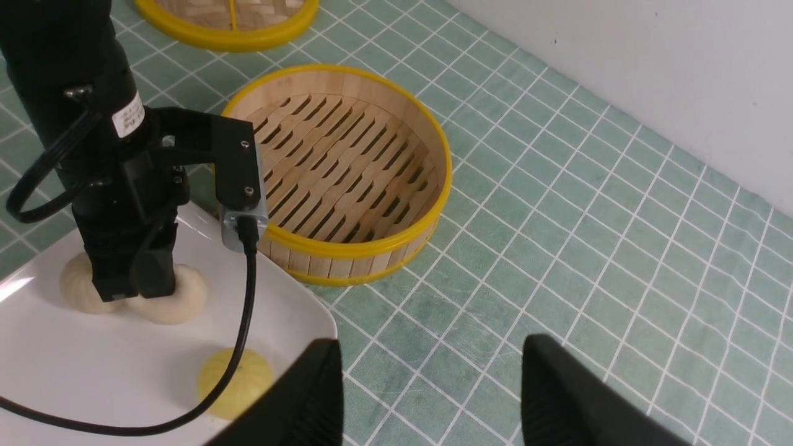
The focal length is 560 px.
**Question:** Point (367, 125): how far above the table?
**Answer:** Its height is 27 mm.

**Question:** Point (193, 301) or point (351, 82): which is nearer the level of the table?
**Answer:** Point (193, 301) is lower.

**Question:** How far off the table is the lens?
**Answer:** It's 473 mm up.

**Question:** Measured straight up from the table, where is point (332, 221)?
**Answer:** It's 26 mm up.

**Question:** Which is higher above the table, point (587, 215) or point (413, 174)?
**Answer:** Point (413, 174) is higher.

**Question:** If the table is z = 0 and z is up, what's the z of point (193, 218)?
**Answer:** It's 23 mm up.

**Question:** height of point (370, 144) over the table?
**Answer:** Its height is 26 mm.

